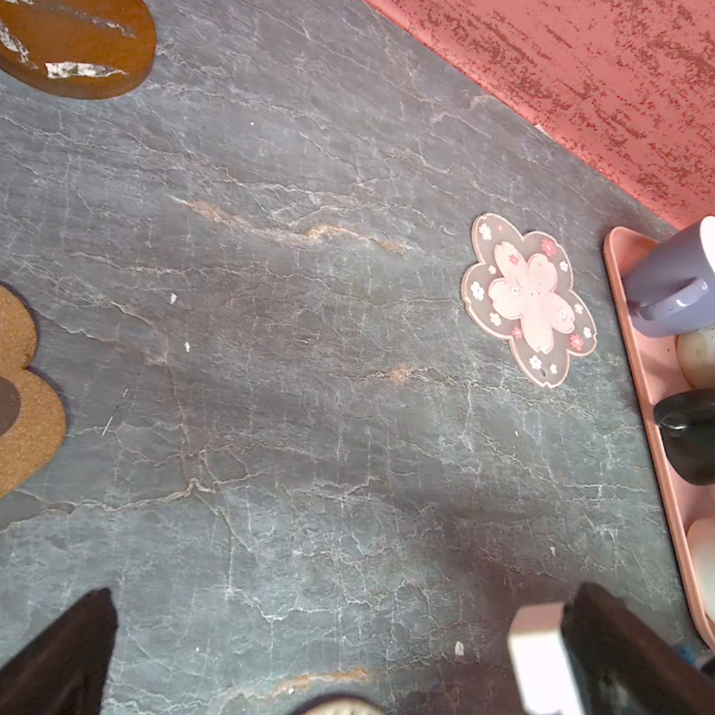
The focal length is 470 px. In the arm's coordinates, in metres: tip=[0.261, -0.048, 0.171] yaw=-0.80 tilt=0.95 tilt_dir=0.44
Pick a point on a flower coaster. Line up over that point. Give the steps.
Flower coaster: pixel (519, 298)
Where the gripper would land: (198, 588)
Offset right in the image ≈ 0.248 m
Offset up in the image ≈ 0.209 m
Image right, in the arm's axes = (cos(yaw), sin(yaw)) = (cos(-0.80), sin(-0.80)) = (0.697, -0.717)
Image up, in the arm's axes = (-sin(yaw), cos(yaw)) = (0.717, 0.697)
Move = offset right × image right + offset up × image up = 0.248 × (0.697, -0.717) + 0.209 × (0.717, 0.697) = (0.323, -0.032) m
New position = tip + move = (0.261, -0.048) + (0.323, -0.032) = (0.584, -0.080) m
Length of the move = √(0.323² + (-0.032)²) = 0.325 m
Already lined up (within 0.02 m)? 0.325 ≥ 0.02, so no
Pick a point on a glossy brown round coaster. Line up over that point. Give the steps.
Glossy brown round coaster: pixel (57, 20)
Where the gripper would land: (198, 588)
Offset right in the image ≈ -0.125 m
Offset up in the image ≈ 0.301 m
Image right, in the arm's axes = (cos(yaw), sin(yaw)) = (cos(-0.80), sin(-0.80)) = (0.697, -0.717)
Image up, in the arm's axes = (-sin(yaw), cos(yaw)) = (0.717, 0.697)
Move = offset right × image right + offset up × image up = -0.125 × (0.697, -0.717) + 0.301 × (0.717, 0.697) = (0.129, 0.299) m
New position = tip + move = (0.261, -0.048) + (0.129, 0.299) = (0.390, 0.251) m
Length of the move = √(0.129² + 0.299²) = 0.326 m
Already lined up (within 0.02 m)? 0.326 ≥ 0.02, so no
